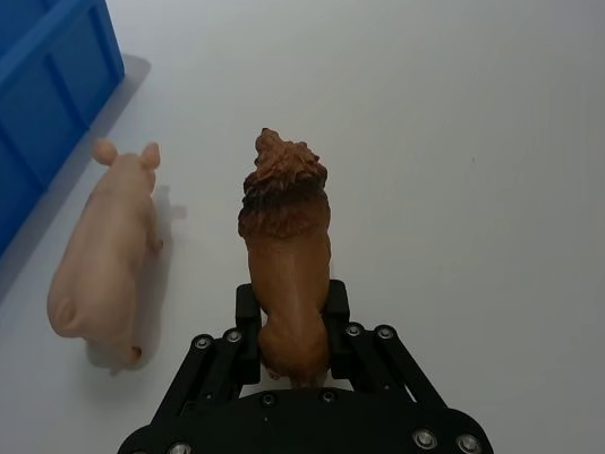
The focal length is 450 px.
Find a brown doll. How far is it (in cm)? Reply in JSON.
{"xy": [282, 239], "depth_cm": 15.3}
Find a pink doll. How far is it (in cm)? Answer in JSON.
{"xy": [105, 262], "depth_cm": 15.9}
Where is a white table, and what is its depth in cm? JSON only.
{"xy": [484, 80], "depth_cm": 29.7}
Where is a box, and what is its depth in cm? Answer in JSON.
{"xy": [31, 104], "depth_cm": 21.3}
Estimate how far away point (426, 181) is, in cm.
24.5
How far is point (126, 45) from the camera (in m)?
0.325
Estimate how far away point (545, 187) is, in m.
0.241
